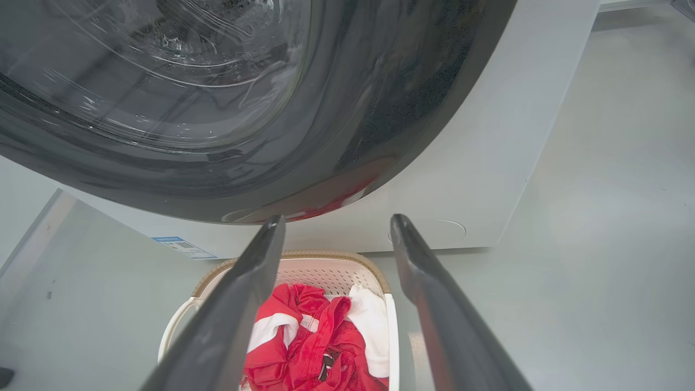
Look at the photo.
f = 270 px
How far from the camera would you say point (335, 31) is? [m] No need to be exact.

0.19 m

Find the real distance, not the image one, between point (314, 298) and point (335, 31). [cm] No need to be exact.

35 cm

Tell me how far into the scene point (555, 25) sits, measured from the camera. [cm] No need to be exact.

17 cm

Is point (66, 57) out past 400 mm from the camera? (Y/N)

N

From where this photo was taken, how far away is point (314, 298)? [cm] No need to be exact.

42 cm

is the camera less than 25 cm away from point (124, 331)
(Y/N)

N

